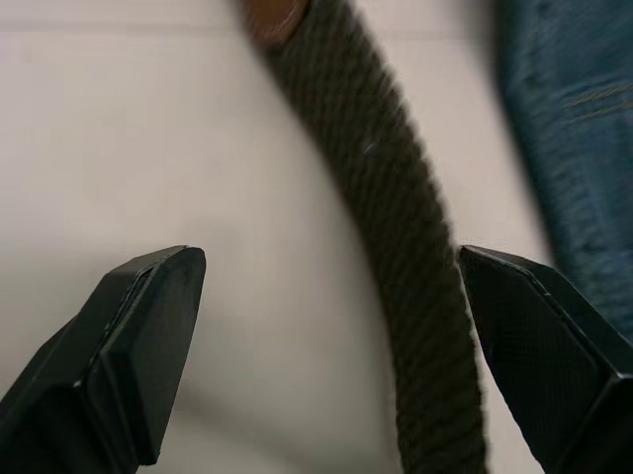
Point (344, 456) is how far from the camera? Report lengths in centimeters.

approx. 10.5 cm

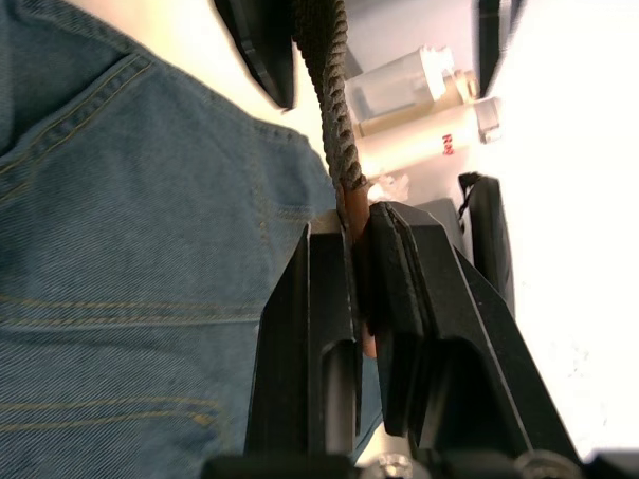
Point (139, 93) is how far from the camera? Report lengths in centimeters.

approx. 20.0 cm

